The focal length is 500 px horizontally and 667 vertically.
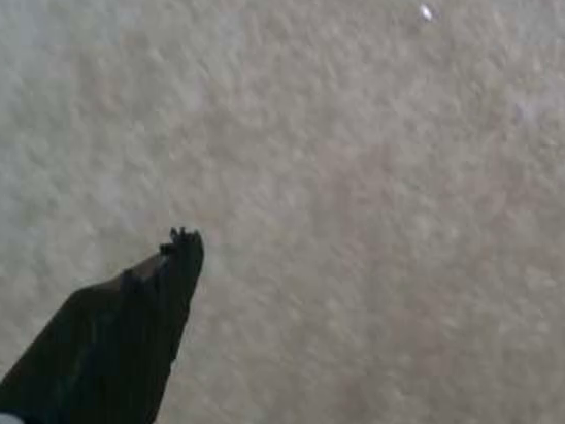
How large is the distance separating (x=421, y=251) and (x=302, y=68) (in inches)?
4.75

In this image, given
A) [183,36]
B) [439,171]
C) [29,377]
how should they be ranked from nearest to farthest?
[29,377], [439,171], [183,36]

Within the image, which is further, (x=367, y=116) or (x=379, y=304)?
(x=367, y=116)

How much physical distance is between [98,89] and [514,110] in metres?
0.257

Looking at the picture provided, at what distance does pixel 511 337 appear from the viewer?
0.801 feet

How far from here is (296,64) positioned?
0.330 metres

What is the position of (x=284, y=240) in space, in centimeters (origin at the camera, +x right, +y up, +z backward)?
(0.2, -1.2, -27.3)

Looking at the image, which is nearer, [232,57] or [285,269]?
[285,269]

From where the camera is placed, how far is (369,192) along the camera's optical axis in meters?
0.286

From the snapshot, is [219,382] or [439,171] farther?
[439,171]

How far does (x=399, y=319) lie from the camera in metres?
0.251

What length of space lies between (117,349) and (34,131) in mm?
246

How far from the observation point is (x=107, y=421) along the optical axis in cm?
8.7

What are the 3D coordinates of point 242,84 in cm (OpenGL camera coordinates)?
(-2.3, 5.8, -32.2)

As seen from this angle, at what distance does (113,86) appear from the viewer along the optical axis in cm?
32.3

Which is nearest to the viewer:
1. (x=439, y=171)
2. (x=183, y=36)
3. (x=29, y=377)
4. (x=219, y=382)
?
(x=29, y=377)

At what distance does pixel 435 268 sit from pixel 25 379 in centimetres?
21.8

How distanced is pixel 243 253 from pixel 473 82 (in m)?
0.175

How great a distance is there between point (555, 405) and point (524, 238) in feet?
0.244

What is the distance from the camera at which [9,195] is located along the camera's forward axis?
28.8 cm

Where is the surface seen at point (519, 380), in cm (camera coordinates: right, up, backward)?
(11.8, -6.3, -23.4)

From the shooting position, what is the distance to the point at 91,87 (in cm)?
32.2

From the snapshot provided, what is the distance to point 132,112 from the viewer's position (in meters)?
0.313
